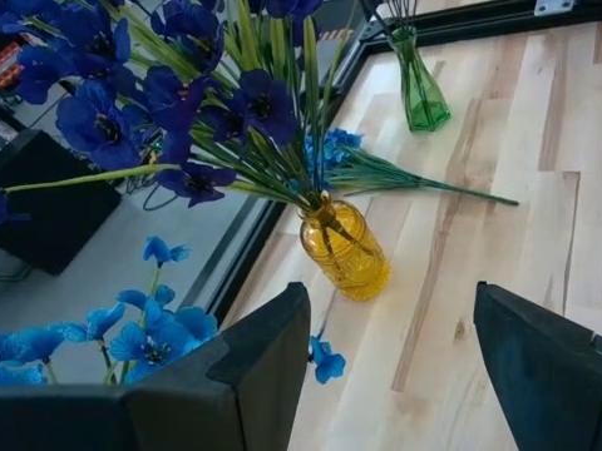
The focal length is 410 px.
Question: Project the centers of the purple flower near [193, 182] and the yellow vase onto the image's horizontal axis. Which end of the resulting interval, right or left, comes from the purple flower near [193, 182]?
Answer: Left.

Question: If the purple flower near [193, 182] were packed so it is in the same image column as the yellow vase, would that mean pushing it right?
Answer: Yes.

